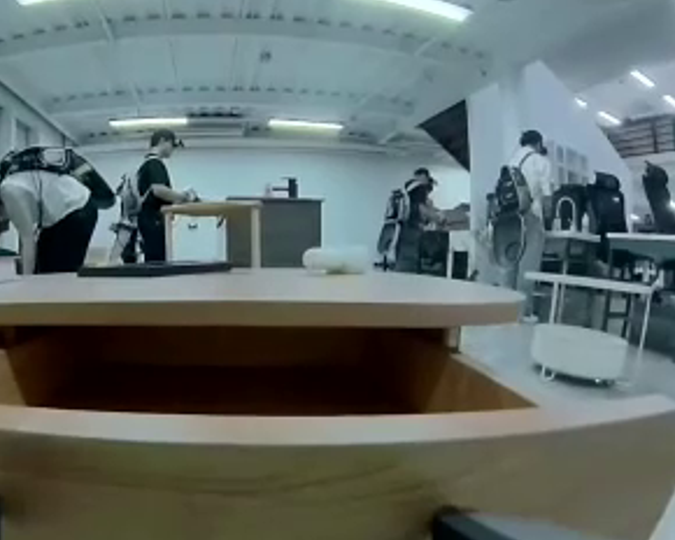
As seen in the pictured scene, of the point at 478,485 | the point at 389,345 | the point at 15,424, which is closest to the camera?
the point at 15,424

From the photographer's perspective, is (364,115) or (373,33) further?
(364,115)

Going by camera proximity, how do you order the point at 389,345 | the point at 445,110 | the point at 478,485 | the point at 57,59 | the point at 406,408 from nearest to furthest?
the point at 478,485, the point at 406,408, the point at 389,345, the point at 57,59, the point at 445,110

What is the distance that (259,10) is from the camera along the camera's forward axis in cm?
315.0

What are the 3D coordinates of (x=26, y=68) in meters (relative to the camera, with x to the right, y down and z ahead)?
(-3.309, -2.607, 2.873)

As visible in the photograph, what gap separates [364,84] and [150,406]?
556.5cm

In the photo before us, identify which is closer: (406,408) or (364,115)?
(406,408)

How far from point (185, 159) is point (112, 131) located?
125.1 centimetres

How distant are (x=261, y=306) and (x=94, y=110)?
5.583 meters

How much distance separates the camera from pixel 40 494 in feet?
0.170

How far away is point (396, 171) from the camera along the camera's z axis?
6.429 meters

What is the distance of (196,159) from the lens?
523.3 centimetres

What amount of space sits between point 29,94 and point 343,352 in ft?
17.625

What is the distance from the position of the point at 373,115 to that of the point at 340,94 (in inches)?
24.95

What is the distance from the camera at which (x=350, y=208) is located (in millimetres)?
6165

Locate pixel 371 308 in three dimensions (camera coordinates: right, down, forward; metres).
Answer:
(0.020, 0.023, 0.217)

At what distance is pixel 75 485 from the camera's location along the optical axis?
5.5 cm

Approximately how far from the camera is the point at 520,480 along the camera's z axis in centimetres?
8.7

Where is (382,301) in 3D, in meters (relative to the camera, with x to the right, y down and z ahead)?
(0.028, 0.019, 0.224)

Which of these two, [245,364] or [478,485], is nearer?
[478,485]

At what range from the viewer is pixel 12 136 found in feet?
10.298

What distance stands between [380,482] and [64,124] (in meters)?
6.214

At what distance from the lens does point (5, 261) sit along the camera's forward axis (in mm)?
366
